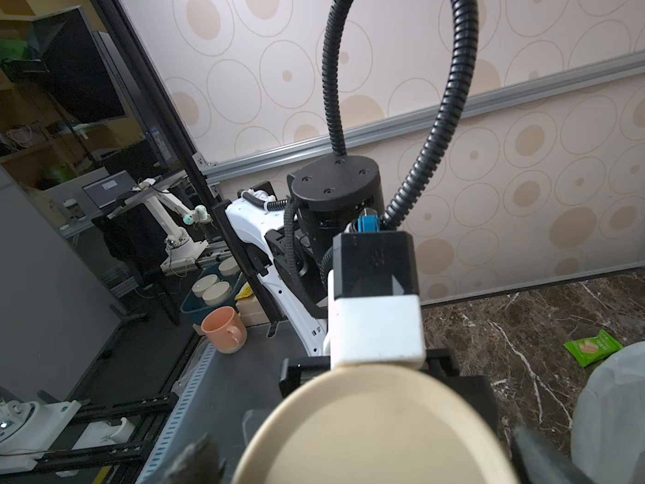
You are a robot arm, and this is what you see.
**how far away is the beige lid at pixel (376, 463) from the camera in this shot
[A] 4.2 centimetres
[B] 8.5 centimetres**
[B] 8.5 centimetres

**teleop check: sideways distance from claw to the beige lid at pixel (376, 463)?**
right 0.3 centimetres

